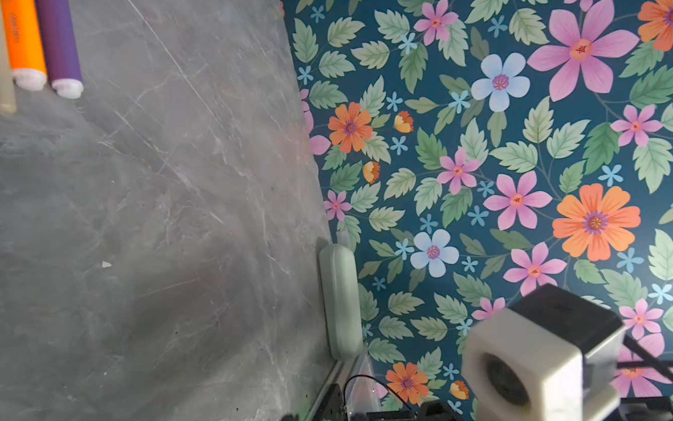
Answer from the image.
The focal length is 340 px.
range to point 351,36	666 mm
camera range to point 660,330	560 mm
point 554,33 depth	575 mm
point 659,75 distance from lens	541 mm
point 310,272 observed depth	508 mm
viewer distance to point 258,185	414 mm
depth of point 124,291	215 mm
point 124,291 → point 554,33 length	679 mm
